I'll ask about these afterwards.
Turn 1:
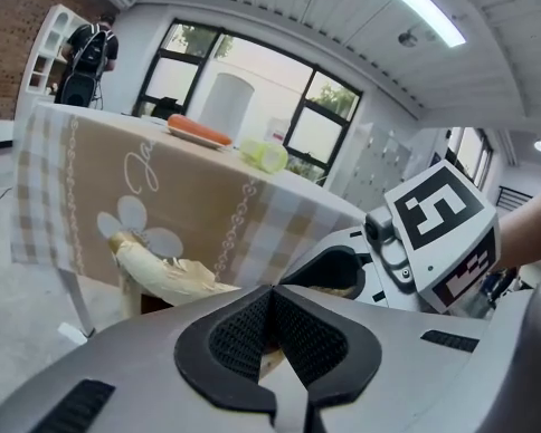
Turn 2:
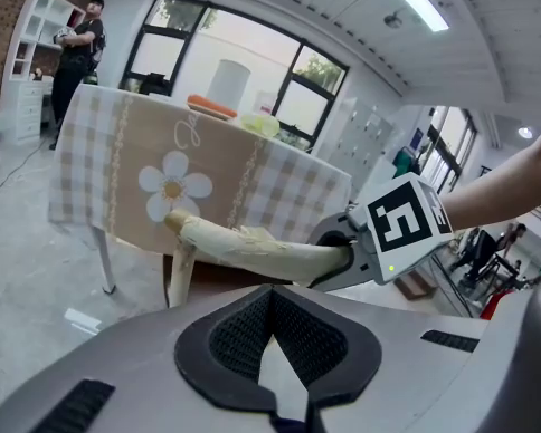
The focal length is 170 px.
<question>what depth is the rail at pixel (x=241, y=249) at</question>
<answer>0.6 ft</answer>
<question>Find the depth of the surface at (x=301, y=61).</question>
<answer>6.9 ft</answer>
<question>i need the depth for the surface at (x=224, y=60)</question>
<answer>1.5 ft</answer>
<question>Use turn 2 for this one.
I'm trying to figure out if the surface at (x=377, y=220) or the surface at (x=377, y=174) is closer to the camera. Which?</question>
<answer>the surface at (x=377, y=220)</answer>
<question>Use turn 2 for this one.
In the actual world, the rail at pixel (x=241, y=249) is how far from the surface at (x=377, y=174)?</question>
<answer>10.4 ft</answer>
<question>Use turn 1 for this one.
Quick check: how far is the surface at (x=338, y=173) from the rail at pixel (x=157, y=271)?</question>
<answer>9.1 ft</answer>
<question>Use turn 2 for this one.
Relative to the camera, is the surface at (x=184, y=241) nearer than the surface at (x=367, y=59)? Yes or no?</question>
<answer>yes</answer>
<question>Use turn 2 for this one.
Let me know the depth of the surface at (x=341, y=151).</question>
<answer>7.6 ft</answer>
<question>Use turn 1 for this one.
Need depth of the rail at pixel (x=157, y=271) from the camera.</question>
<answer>0.5 ft</answer>
